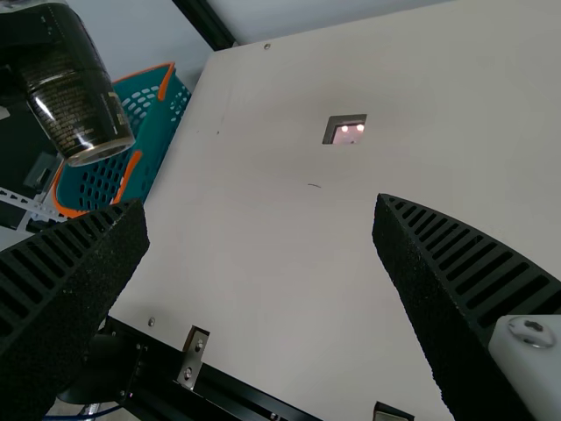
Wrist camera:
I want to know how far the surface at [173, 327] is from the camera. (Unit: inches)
About 21.1 in
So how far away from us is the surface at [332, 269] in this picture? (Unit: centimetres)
About 44.4 cm
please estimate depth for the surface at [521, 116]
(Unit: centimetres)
About 39.8 cm
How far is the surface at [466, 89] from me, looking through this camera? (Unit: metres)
About 0.445 m
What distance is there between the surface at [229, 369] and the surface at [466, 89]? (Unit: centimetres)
About 48.7 cm
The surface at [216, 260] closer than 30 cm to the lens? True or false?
False
